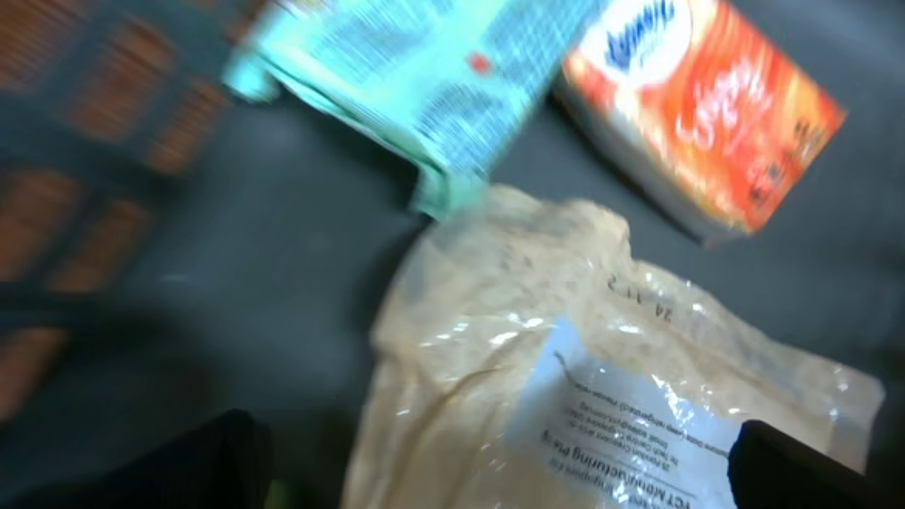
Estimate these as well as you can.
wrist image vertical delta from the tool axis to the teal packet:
6.2 centimeters up
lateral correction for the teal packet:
1.9 centimeters to the left
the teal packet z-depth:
13.3 centimeters
